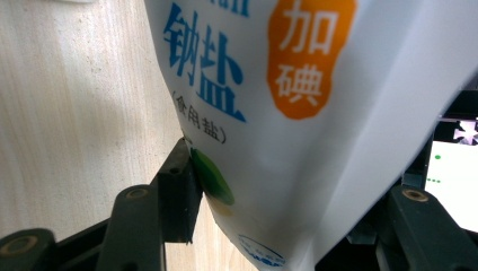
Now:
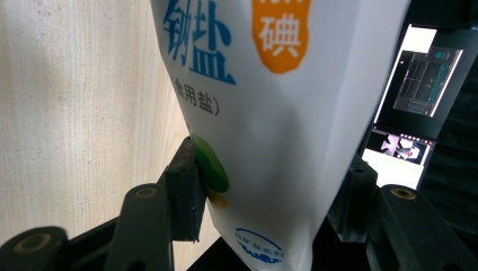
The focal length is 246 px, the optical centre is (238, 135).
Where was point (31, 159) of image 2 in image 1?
[99, 204]
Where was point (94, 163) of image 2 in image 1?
hidden
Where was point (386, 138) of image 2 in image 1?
[457, 125]
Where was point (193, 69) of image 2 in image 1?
moved
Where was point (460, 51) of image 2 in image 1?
out of view
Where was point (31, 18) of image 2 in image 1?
[86, 77]
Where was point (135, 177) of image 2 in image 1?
hidden
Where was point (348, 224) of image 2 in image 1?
moved
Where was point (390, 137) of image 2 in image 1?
[463, 123]
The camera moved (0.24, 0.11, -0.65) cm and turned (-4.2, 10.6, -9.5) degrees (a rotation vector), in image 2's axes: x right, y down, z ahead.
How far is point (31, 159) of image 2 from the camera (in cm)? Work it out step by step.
In image 1: (99, 204)
Lens distortion: small
Corrected for the turn = (99, 204) rotated by (4.2, -10.6, 9.5) degrees = (24, 162)
Shift in x = 24 - 31 = -7 px, too small to triangulate
Depth by eye ≈ 14.8 cm
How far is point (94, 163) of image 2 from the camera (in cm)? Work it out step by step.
In image 1: hidden, so can't triangulate
Depth by eye ≈ 18.6 cm
